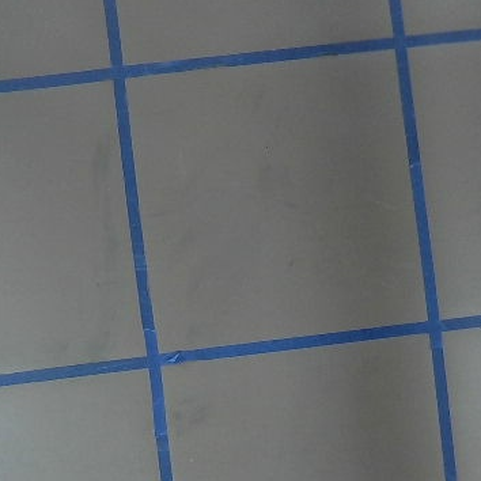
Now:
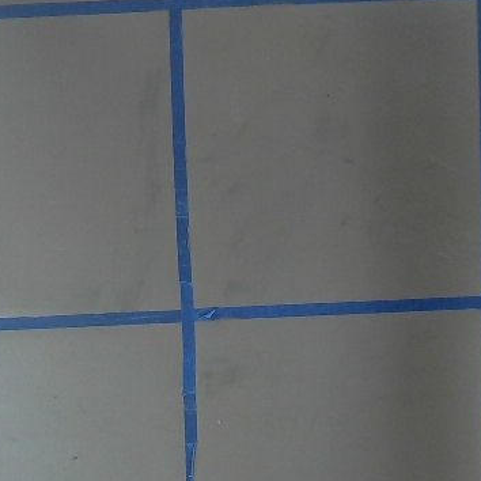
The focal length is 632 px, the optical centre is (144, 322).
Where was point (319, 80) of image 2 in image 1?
[258, 134]
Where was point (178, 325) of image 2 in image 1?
[145, 371]
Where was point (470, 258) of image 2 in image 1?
[413, 287]
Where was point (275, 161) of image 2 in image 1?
[223, 210]
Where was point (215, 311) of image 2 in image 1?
[179, 355]
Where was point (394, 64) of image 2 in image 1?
[325, 114]
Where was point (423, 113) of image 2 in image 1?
[356, 157]
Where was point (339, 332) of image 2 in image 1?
[297, 365]
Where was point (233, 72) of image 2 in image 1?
[177, 132]
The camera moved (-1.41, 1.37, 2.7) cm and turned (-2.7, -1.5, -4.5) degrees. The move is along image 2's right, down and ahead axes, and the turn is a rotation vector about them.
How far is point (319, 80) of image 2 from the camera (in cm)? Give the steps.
Same point in image 1: (258, 134)
Lens distortion: small
Corrected for the turn = (258, 134) rotated by (2.7, 1.5, 4.5) degrees = (293, 110)
Shift in y = 110 - 80 = 30 px
Pixels from centre = 110 - 322 = -212 px
Depth = (focal length * move down - pixels from centre * move ahead) / shift = (632 * 1.37 - (-212) * 2.7) / 30 = (865.84 - (-572.4)) / 30 = 1438.24 / 30 = 47.9 cm
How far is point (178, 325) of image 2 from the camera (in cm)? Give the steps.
Same point in image 1: (145, 371)
Lens distortion: small
Corrected for the turn = (145, 371) rotated by (2.7, 1.5, 4.5) degrees = (159, 342)
Shift in x = 159 - 178 = -19 px
Pixels from centre = 159 - 144 = 15 px
Depth = (focal length * move right - pixels from centre * move ahead) / shift = (632 * (-1.41) - 15 * 2.7) / (-19) = (-891.12 - 40.5) / (-19) = -931.62 / (-19) = 49.0 cm
